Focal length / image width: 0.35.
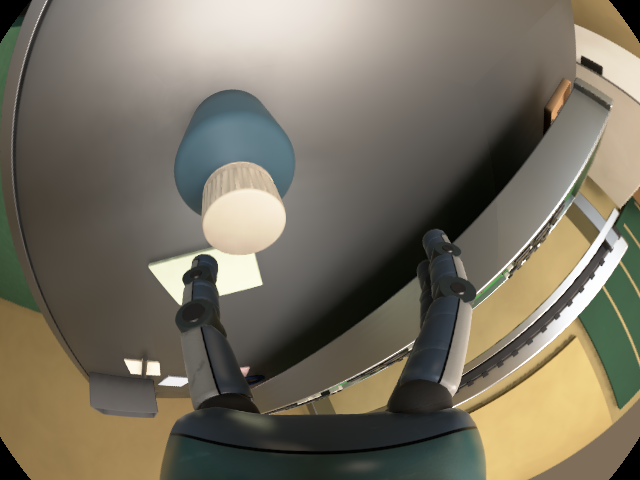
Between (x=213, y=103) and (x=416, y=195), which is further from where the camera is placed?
(x=416, y=195)

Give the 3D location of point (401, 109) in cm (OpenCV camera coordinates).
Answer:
(9.0, -14.4, 21.1)

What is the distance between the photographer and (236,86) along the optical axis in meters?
0.143

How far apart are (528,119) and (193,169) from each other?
599 mm

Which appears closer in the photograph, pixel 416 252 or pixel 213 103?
pixel 213 103

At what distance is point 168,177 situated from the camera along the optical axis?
0.563 feet

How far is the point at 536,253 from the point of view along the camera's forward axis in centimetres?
106.5

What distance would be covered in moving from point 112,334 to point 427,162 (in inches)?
25.15

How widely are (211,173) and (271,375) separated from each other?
39.87 inches

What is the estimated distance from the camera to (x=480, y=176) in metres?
0.367

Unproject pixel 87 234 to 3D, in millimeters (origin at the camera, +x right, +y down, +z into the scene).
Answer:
(-261, -6, 158)

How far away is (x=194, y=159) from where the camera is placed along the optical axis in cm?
8.7

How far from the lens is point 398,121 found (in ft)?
0.726

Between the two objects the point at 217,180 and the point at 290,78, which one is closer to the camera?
the point at 217,180

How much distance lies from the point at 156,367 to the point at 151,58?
667mm

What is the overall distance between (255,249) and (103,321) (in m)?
0.418

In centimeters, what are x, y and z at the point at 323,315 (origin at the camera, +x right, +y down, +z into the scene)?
(0.8, 18.3, 52.9)

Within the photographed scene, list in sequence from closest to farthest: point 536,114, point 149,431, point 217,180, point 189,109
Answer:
1. point 217,180
2. point 189,109
3. point 536,114
4. point 149,431

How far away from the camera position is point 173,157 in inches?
6.36

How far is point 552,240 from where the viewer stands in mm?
982

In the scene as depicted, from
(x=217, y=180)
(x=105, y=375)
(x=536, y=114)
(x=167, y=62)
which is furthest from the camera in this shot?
(x=105, y=375)

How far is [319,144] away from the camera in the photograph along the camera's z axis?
0.212m

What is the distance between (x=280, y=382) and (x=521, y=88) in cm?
85.5
